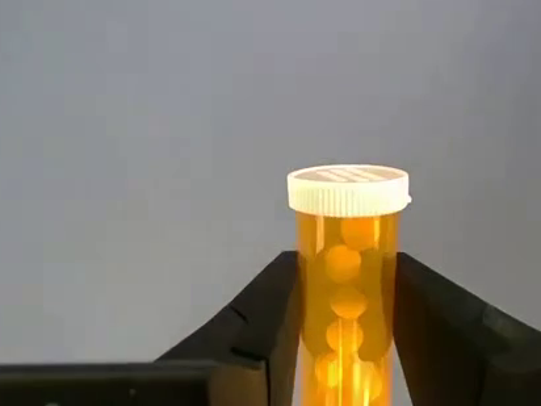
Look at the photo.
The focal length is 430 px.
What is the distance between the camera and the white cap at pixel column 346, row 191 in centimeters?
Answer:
8.1cm.
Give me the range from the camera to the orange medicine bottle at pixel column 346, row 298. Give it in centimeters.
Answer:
8.4cm.
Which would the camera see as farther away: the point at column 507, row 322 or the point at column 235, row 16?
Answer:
The point at column 235, row 16.
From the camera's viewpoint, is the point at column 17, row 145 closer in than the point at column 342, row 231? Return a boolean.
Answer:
False
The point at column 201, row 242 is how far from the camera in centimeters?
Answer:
19.7cm.
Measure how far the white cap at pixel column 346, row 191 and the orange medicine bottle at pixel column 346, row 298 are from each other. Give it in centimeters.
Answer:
2.1cm.
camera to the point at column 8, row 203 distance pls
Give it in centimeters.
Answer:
21.1cm.
